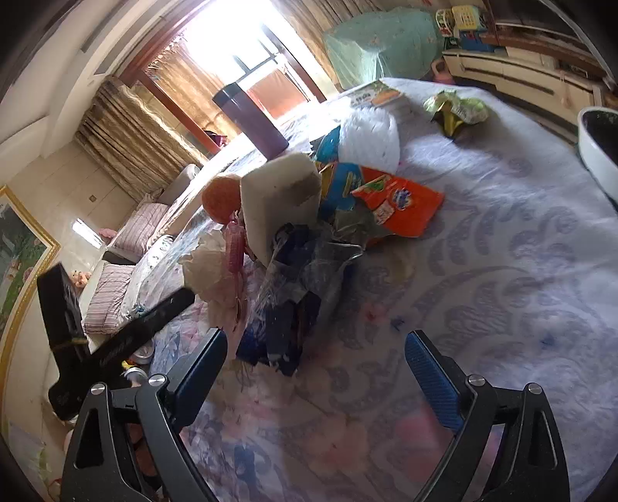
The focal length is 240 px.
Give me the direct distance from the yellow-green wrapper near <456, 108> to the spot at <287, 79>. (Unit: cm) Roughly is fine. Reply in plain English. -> The segment joining the yellow-green wrapper near <456, 108> and the spot at <287, 79> has a length of 340 cm.
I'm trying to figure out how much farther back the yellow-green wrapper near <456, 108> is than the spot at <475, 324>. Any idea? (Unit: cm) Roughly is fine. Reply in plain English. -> The yellow-green wrapper near <456, 108> is more remote from the camera than the spot at <475, 324> by 5 cm.
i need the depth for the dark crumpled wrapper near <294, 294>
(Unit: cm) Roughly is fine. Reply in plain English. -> The z-distance from the camera to the dark crumpled wrapper near <294, 294> is 14 cm.
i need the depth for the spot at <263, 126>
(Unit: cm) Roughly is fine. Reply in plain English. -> The distance from the camera to the spot at <263, 126> is 42 cm.
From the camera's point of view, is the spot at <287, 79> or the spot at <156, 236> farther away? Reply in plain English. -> Between the spot at <156, 236> and the spot at <287, 79>, the object deeper in the scene is the spot at <287, 79>.
